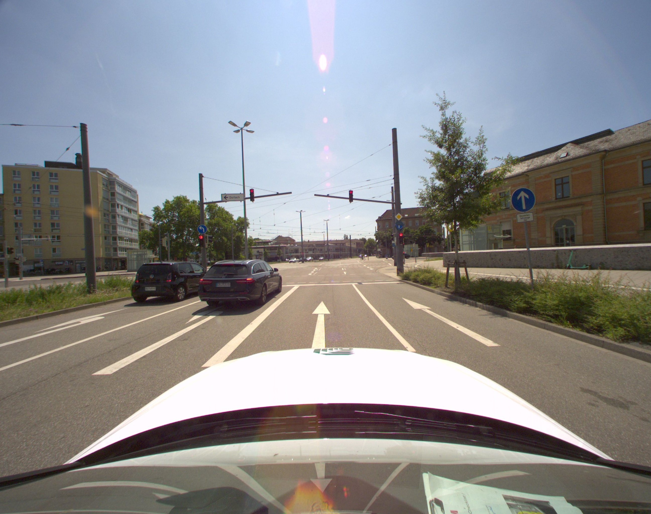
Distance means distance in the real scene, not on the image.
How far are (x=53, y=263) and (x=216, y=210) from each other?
3835 centimetres

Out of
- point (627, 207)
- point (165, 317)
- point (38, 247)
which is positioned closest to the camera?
point (165, 317)

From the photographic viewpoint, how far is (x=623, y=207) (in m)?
24.5

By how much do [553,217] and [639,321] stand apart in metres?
33.2

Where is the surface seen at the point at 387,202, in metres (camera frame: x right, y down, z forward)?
(4.20, -3.89, 17.96)

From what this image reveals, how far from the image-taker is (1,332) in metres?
5.40

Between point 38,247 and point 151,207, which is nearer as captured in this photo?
point 38,247

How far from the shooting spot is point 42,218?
52.2m

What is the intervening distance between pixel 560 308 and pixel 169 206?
79.0 meters

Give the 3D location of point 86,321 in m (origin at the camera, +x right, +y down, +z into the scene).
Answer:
(-6.16, 1.65, 6.17)

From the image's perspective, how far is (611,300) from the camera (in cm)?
446

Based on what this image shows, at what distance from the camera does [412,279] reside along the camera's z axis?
1355 cm

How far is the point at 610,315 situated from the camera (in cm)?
418

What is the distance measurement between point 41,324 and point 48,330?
111cm

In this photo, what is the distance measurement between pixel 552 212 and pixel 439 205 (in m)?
28.8

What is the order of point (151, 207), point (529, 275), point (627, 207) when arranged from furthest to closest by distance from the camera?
point (151, 207), point (627, 207), point (529, 275)

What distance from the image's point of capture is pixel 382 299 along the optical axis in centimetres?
866

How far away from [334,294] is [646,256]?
15.5 meters

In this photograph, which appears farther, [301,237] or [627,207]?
[301,237]

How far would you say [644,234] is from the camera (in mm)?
23367

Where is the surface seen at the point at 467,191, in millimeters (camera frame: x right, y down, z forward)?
(5353, -2459, 9513)

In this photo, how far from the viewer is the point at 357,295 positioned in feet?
31.6

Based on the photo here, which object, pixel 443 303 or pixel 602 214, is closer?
pixel 443 303
